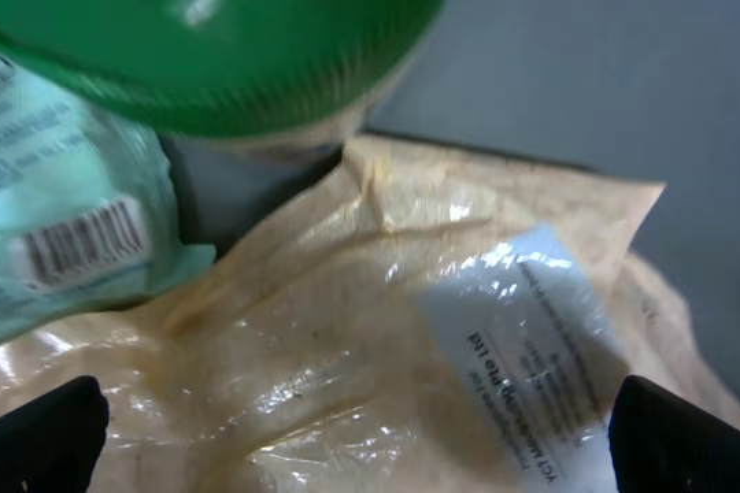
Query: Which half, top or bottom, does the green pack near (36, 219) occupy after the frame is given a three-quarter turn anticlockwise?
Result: Top
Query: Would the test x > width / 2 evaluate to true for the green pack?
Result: No
